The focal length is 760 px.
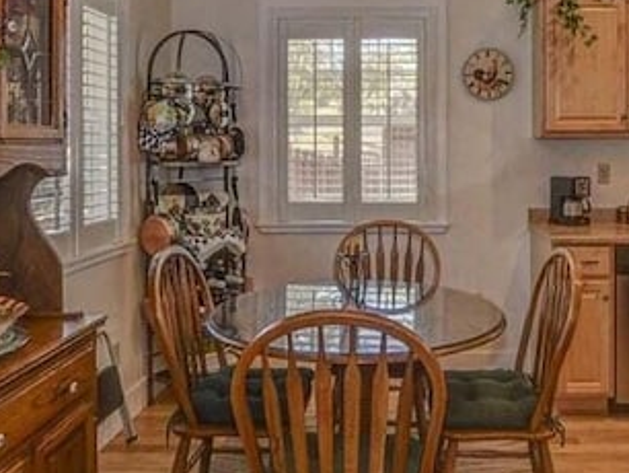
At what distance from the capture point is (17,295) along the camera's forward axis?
2.55m

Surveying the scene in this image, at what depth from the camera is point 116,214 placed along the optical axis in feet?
12.9

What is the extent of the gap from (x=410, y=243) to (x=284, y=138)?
4.22ft

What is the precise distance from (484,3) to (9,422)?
3457 mm

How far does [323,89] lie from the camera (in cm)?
455

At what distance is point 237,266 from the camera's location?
4.22 m

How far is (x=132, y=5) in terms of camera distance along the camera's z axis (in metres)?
3.97

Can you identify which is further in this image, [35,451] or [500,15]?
[500,15]

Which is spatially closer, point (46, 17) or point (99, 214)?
point (46, 17)

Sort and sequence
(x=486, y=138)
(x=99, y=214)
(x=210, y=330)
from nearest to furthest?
(x=210, y=330) → (x=99, y=214) → (x=486, y=138)

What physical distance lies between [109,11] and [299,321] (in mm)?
2508

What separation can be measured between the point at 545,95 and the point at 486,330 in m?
2.01

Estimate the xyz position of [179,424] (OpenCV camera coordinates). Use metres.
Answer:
(-0.43, 0.62, 2.74)

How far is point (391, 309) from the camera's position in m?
2.87

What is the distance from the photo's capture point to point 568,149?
4.41 meters

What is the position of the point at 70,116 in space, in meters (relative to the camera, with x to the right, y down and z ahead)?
(-1.03, -0.53, 3.41)

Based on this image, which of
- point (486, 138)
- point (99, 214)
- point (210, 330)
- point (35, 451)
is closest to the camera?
point (35, 451)

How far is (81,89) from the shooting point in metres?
3.46

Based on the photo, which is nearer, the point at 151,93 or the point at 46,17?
the point at 46,17

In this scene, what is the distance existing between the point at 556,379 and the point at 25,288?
5.57 feet

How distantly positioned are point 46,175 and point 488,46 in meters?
2.84

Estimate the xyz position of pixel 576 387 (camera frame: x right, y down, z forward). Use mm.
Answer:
(1343, 769, 3875)

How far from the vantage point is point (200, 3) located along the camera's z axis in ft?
15.0
